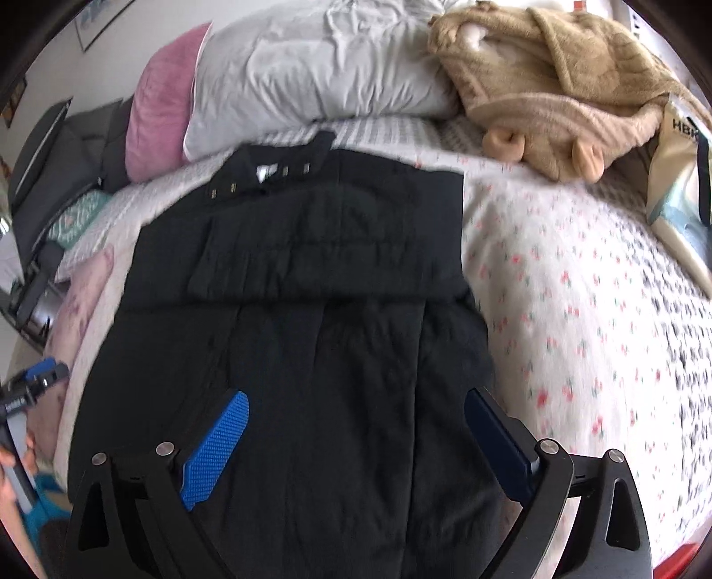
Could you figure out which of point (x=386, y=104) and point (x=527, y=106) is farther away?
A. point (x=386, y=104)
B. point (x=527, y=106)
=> A.
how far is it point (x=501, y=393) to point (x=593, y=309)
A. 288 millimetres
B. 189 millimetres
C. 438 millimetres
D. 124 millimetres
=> D.
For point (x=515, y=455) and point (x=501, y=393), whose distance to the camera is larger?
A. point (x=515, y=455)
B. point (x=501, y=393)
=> B.
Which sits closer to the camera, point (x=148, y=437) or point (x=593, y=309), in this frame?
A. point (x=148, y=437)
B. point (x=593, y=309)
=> B.
